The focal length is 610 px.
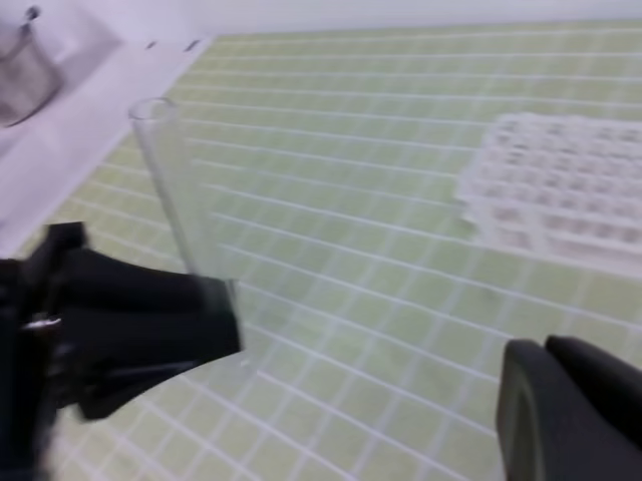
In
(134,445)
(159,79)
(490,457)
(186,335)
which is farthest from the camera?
(159,79)

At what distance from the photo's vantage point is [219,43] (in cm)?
111.6

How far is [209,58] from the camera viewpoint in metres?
1.097

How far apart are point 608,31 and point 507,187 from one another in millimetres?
308

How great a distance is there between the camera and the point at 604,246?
465 mm

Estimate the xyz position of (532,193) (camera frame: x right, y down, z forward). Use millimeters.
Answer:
(176, -51, 486)

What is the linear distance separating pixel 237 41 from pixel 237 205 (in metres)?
0.453

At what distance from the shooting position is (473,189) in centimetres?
50.9

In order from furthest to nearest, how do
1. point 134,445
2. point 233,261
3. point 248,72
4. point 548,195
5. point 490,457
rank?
1. point 248,72
2. point 233,261
3. point 134,445
4. point 548,195
5. point 490,457

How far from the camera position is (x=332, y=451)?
0.488m

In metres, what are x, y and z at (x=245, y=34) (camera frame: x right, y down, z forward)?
(-0.115, -0.398, 1.091)

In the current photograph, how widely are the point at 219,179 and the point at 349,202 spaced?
0.227 meters

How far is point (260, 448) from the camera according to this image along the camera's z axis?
0.519 metres

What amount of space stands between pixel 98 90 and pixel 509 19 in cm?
82.1

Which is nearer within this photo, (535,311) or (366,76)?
(535,311)

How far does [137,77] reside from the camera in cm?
119.4

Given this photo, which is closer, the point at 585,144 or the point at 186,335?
the point at 186,335

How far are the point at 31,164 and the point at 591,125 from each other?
3.171ft

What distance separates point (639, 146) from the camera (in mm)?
471

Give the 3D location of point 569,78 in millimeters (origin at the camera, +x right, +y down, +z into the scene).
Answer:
(275, -190, 652)

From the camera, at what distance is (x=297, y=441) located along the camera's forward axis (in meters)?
0.508

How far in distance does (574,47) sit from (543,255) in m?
0.300
